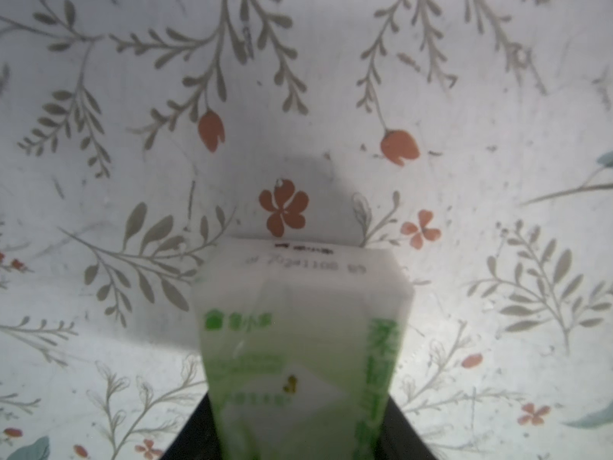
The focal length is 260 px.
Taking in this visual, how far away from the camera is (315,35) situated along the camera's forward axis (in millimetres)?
70

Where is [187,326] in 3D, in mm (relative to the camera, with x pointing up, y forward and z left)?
(-35, 96, 46)

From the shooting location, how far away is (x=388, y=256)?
0.291ft

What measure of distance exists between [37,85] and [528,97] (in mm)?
142

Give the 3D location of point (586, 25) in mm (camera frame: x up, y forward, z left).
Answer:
(50, 72, -73)

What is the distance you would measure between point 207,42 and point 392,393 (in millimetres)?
132

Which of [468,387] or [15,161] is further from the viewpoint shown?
[468,387]

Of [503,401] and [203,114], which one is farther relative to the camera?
[503,401]

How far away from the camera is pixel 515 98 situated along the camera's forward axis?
3.00 inches

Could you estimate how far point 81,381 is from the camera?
0.339 feet

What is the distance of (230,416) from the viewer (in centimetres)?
6.1

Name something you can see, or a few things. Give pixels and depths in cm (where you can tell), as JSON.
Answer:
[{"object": "green tissue packet", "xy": [299, 315]}, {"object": "tabletop", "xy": [83, 158], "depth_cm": 7.8}]

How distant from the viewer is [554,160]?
81mm

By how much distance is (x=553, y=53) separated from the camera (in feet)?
0.24

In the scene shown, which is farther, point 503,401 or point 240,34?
point 503,401

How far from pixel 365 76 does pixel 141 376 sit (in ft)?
0.43

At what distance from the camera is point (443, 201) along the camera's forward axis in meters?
0.08

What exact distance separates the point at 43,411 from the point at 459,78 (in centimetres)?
19.9
